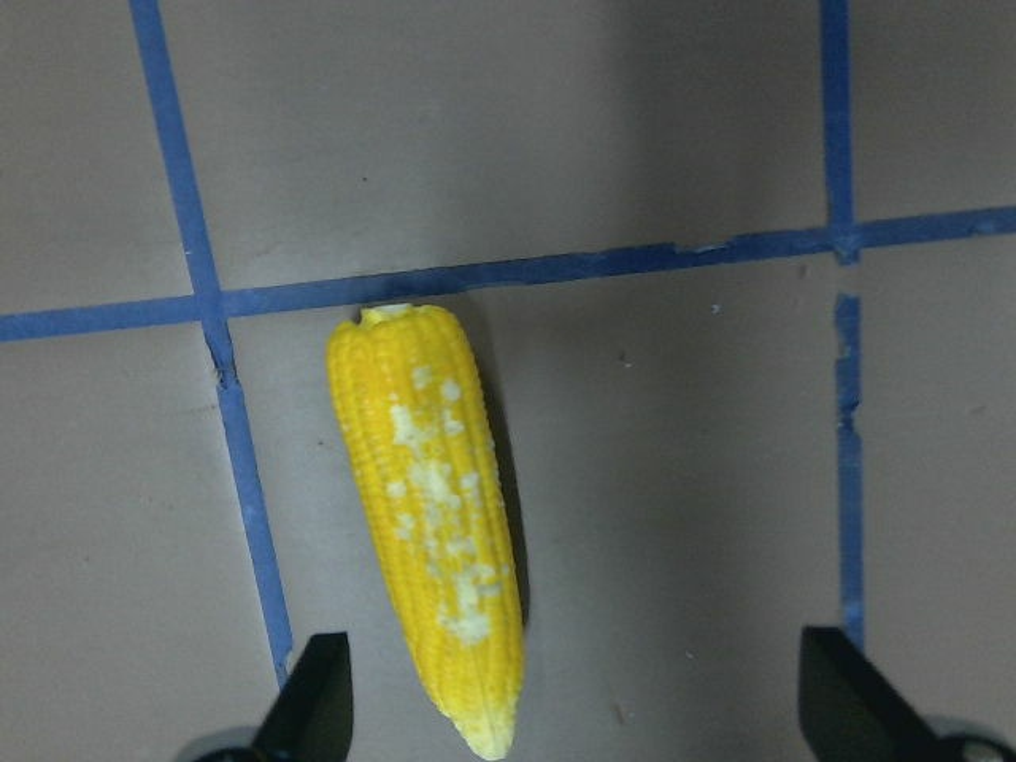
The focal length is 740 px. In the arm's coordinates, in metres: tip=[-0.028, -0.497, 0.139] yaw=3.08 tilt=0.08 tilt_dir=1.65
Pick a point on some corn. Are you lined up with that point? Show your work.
Corn: at (407, 397)
Going straight down, the gripper lands at: (541, 464)
Offset right in the picture ≈ -0.044 m
Offset up in the picture ≈ 0.038 m
Picture right, in the arm's axes = (cos(yaw), sin(yaw)) = (cos(3.08), sin(3.08)) = (-0.998, 0.062)
Picture up, in the arm's axes = (-sin(yaw), cos(yaw)) = (-0.062, -0.998)
Move = offset right × picture right + offset up × picture up = -0.044 × (-0.998, 0.062) + 0.038 × (-0.062, -0.998) = (0.042, -0.041) m
Goal = tip + move = (-0.028, -0.497) + (0.042, -0.041) = (0.014, -0.538) m
Length of the move = √(0.042² + (-0.041)²) = 0.059 m
Lined up (within 0.02 m)? 0.059 ≥ 0.02, so no
